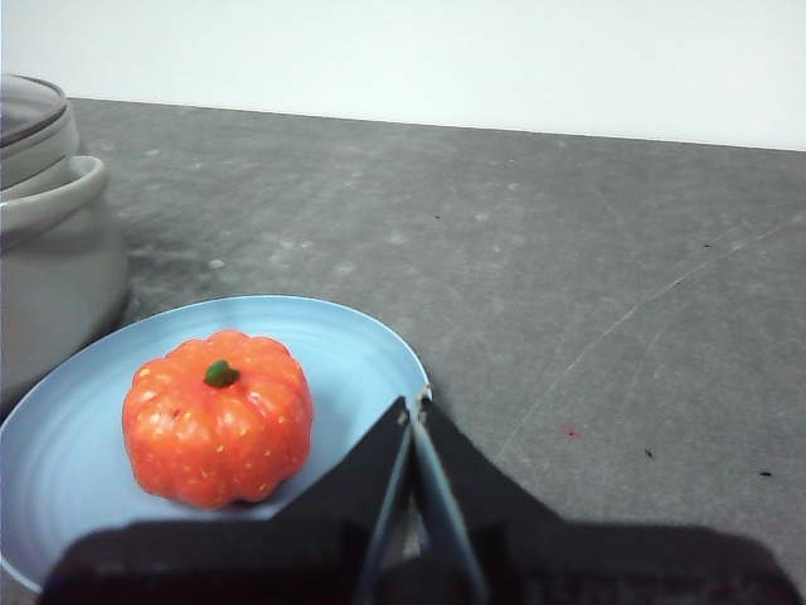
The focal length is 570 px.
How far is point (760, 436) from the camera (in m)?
0.29
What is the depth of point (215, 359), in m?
0.25
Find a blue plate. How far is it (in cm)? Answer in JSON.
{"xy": [341, 334], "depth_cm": 34.4}
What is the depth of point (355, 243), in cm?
47.3
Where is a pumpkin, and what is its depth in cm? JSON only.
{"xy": [215, 416], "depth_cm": 22.8}
